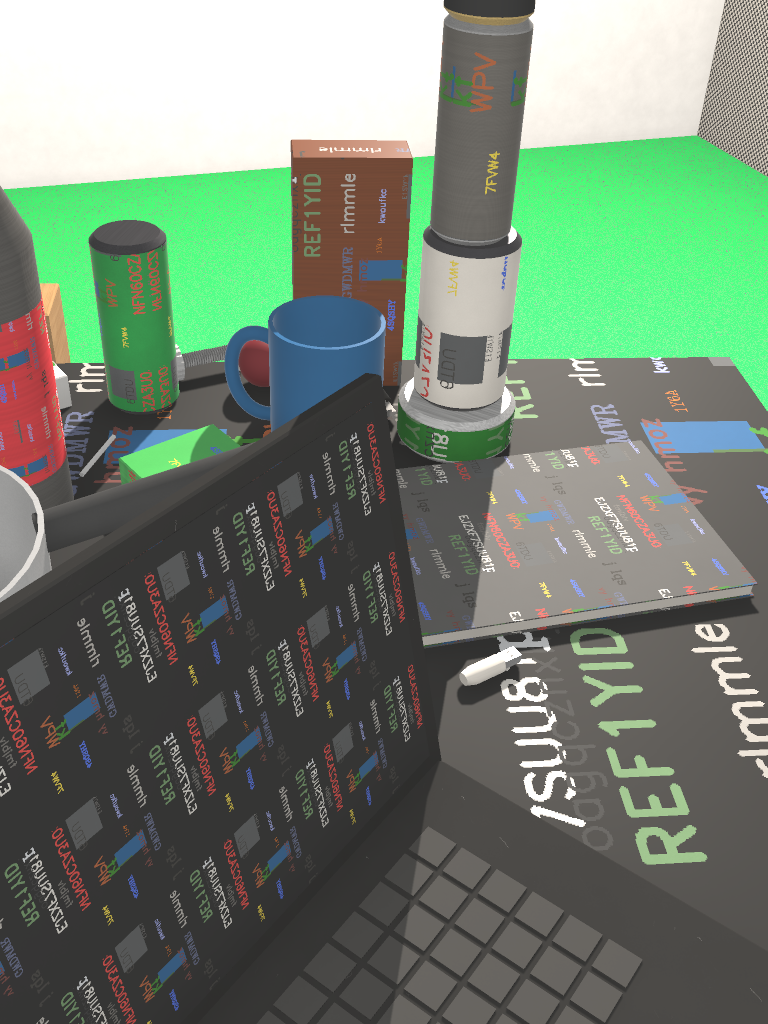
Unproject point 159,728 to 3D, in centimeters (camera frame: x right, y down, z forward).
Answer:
(-8.0, 7.7, 38.9)

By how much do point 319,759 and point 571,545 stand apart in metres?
0.285

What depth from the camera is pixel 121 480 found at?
2.423ft

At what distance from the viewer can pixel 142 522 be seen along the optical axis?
368 mm

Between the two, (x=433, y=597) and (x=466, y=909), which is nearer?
(x=466, y=909)

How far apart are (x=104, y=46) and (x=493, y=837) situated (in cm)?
349.2

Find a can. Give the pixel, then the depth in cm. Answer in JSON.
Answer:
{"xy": [135, 315], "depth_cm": 77.0}

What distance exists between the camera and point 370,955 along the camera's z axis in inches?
18.31

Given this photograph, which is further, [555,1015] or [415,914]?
[415,914]

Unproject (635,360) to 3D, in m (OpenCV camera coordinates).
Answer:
(0.211, -0.127, 0.922)

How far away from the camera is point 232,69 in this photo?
363.2 centimetres

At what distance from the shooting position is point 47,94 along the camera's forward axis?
3.491 meters

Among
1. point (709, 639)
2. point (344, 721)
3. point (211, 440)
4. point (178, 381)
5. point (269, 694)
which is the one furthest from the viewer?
point (178, 381)

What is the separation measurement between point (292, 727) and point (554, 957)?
0.150 m

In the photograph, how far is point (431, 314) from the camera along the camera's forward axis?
74.1 cm

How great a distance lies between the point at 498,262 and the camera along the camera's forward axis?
71.0 cm

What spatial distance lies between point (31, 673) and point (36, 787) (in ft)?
0.129

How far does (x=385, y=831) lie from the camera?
1.693ft
